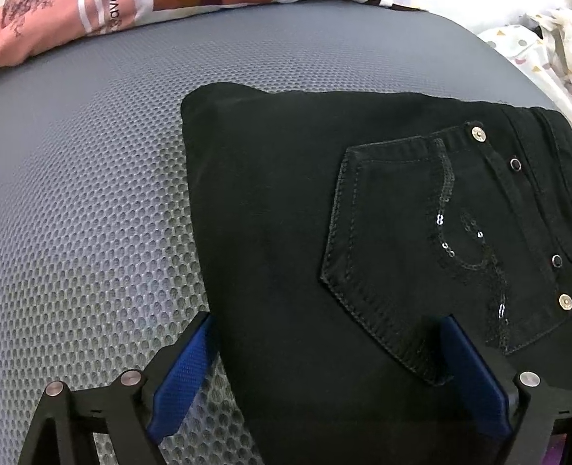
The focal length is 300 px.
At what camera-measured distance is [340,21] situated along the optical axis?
327 millimetres

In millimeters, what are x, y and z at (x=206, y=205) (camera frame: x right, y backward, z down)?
(-30, -111, -10)

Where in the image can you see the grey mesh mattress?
(58, 218)

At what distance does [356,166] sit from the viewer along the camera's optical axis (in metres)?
0.117

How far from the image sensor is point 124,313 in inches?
4.84

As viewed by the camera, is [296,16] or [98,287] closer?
[98,287]

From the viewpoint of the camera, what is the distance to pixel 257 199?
4.23 inches

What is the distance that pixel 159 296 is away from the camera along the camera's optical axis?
0.129 m

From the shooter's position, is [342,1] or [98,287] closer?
[98,287]

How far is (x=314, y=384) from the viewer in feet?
0.277

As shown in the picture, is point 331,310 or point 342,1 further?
point 342,1

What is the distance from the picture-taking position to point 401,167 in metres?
0.121

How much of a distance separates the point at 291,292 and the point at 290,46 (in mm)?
269

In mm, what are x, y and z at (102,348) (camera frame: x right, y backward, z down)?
(-85, -112, 52)

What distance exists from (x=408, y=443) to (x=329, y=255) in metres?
0.071

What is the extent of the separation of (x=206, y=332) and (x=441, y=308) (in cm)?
8.6

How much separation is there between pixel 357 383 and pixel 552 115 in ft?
0.731

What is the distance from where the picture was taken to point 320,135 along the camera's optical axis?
12.0cm
